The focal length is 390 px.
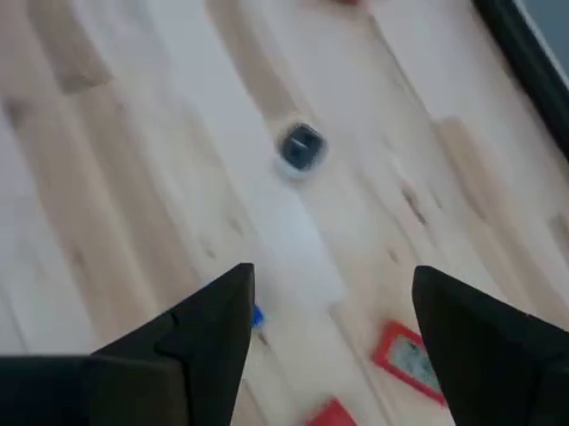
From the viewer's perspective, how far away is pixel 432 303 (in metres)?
0.092

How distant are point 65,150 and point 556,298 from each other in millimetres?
407

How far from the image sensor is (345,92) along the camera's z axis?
1.061ft

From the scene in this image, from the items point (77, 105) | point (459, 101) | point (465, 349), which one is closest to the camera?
point (465, 349)

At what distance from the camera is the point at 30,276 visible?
0.278 meters

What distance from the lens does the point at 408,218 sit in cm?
30.7

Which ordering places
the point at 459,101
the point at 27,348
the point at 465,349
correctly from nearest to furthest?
the point at 465,349
the point at 27,348
the point at 459,101

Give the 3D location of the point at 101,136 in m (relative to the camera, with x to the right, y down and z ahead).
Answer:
(-0.141, -0.059, 0.301)

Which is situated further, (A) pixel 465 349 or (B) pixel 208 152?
(B) pixel 208 152

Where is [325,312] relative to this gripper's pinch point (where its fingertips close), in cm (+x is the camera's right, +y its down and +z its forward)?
(1.7, 5.6, 18.0)

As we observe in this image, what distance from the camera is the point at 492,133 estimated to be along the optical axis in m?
0.327

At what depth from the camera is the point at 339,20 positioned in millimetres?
336

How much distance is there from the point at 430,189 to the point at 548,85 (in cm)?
14.1

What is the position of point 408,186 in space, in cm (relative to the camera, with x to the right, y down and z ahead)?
(10.2, -2.2, 31.2)

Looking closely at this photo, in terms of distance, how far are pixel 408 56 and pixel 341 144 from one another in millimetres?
105

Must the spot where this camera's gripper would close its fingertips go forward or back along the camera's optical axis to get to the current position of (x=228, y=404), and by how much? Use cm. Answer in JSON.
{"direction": "back", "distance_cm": 2.6}

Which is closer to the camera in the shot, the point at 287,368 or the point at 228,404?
the point at 228,404

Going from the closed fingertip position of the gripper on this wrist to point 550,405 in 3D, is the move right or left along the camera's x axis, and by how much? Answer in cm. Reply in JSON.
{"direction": "right", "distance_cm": 2.5}

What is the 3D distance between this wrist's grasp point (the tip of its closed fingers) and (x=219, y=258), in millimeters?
193

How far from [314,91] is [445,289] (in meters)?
0.264

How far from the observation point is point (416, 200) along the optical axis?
311mm

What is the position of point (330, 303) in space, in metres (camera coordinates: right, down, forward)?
(0.035, 0.069, 0.290)

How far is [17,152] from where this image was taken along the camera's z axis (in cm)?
29.4

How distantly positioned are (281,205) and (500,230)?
0.183m

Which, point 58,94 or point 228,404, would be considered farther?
point 58,94

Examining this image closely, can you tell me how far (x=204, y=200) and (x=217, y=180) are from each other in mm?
19

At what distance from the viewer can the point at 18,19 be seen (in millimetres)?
313
